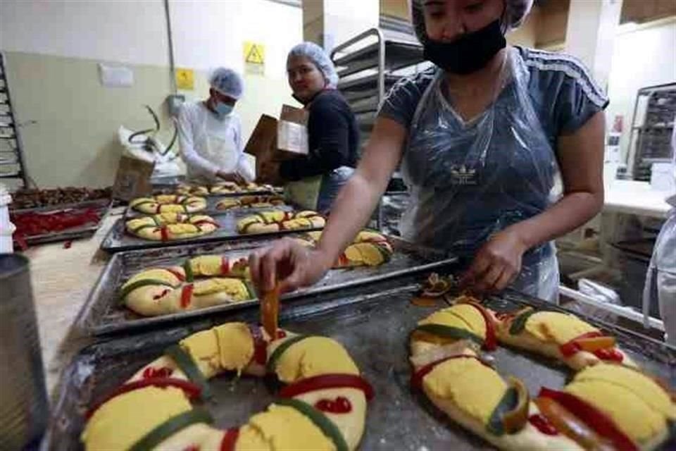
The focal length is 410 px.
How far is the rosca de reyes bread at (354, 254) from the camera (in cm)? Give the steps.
Edge pixels: (299, 239), (387, 238)
Physical span ≈ 24.5 cm
Span in pixels = √((387 − 299)² + (239 − 238)²) = 88 px
Distance from the camera = focal length × physical span / span in pixels = 410 × 24.5 / 88 = 114.1 cm
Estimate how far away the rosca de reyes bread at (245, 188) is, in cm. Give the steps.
Edge pixels: (210, 188), (274, 188)
Physical span ≈ 39.1 cm
Span in pixels = 274 − 210 = 64 px
Distance from the camera = focal length × physical span / span in pixels = 410 × 39.1 / 64 = 250.5 cm
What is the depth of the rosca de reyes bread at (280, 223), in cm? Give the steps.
Edge pixels: (236, 226), (324, 218)
Physical span ≈ 32.7 cm
Span in pixels = √((324 − 236)² + (226 − 218)²) = 88 px
Distance from the camera = focal length × physical span / span in pixels = 410 × 32.7 / 88 = 152.4 cm
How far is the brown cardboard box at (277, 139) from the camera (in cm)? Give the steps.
Edge pixels: (272, 116), (272, 184)
Physical span ≈ 31.6 cm
Span in pixels = 184 − 116 = 68 px
Distance from the camera = focal length × physical span / span in pixels = 410 × 31.6 / 68 = 190.5 cm
